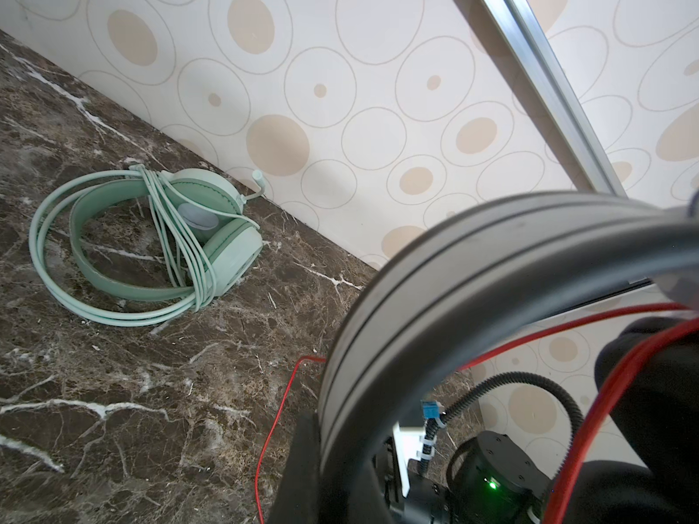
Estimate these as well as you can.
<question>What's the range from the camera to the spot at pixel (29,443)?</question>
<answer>Looking through the camera, the spot at pixel (29,443) is about 8.7 in away.</answer>
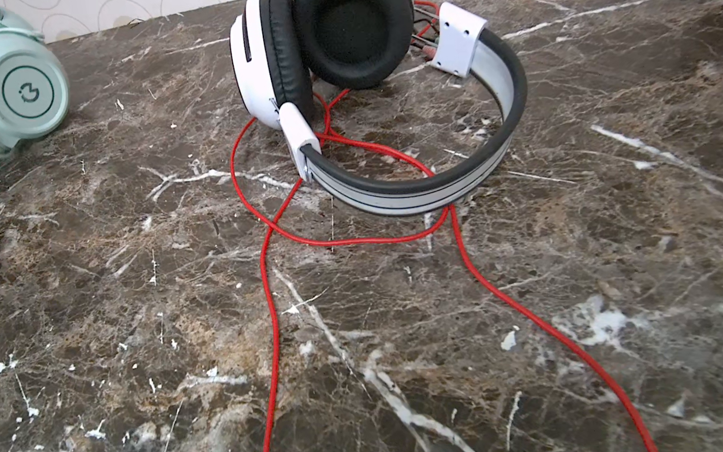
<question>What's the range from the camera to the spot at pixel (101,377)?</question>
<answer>Looking through the camera, the spot at pixel (101,377) is about 9.2 in away.</answer>
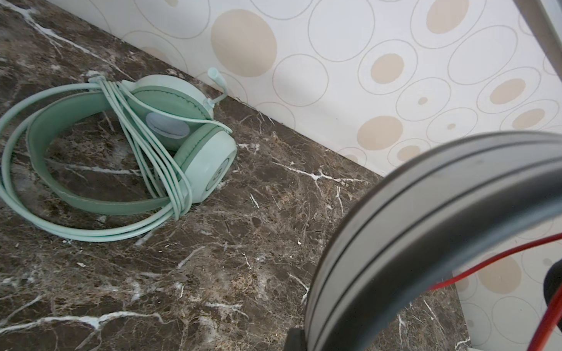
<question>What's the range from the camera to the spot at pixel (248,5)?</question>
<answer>Looking through the camera, the spot at pixel (248,5) is about 15.8 in away.</answer>
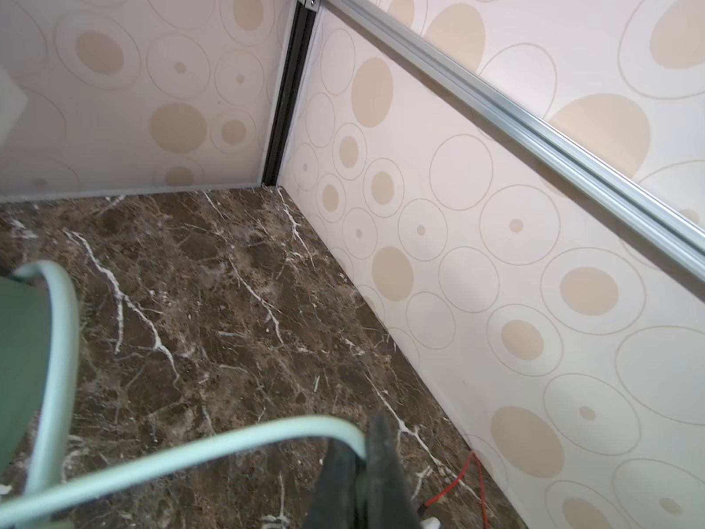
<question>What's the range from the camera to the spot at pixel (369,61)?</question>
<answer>Looking through the camera, the spot at pixel (369,61) is about 20.5 in away.</answer>
